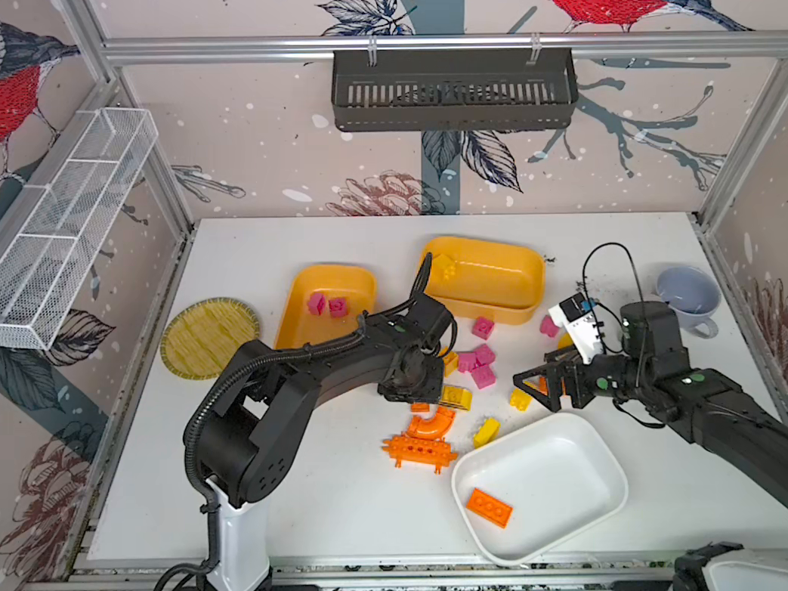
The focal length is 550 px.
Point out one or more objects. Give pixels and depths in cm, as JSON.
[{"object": "small yellow lego brick", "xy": [487, 432], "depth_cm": 89.2}]
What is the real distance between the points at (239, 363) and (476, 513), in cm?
48.2
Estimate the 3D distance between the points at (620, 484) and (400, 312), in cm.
41.0
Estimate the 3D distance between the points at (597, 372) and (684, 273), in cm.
43.1
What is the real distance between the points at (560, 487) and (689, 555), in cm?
20.8
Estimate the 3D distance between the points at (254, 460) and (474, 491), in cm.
45.1
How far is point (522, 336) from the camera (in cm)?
104.7
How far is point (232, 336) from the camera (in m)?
1.045
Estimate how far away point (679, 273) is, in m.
1.053
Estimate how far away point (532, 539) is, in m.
0.809
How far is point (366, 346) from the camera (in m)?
0.648
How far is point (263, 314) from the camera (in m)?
1.088
